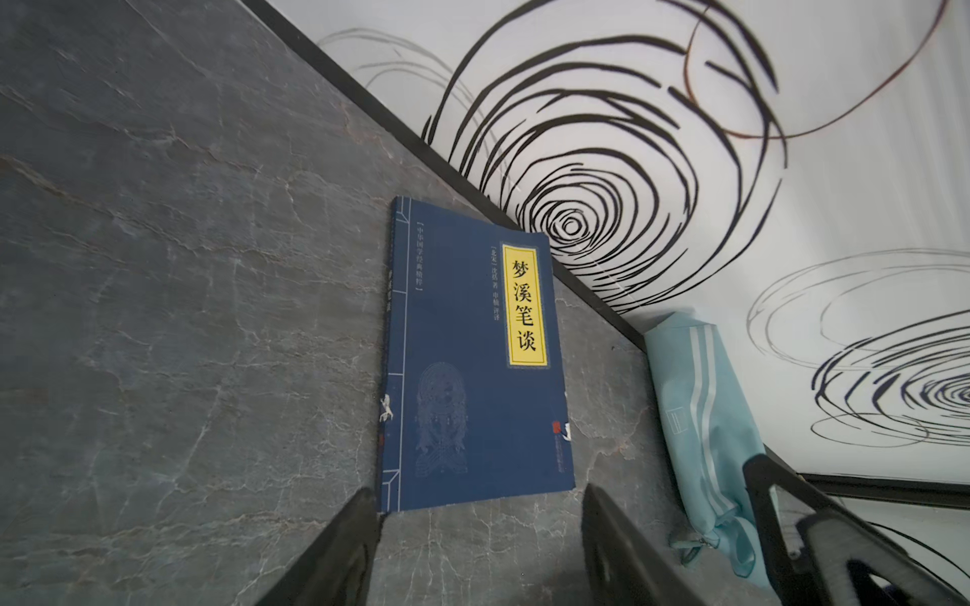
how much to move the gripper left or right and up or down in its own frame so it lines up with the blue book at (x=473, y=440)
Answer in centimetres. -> Aligning the claw with the blue book at (x=473, y=440) in the gripper frame takes 0.3 cm to the left and 7.7 cm down.
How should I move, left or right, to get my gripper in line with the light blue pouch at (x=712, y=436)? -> Pretty sure it's right.
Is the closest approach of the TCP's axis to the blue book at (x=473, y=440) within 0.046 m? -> no
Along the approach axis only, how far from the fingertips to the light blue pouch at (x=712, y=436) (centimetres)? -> About 20.5 cm along the axis.
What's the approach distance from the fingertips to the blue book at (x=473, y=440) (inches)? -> 3.7 in in the pointing direction.
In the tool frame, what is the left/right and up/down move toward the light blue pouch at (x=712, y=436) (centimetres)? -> It's 25.3 cm to the right and 19.2 cm down in the gripper's frame.
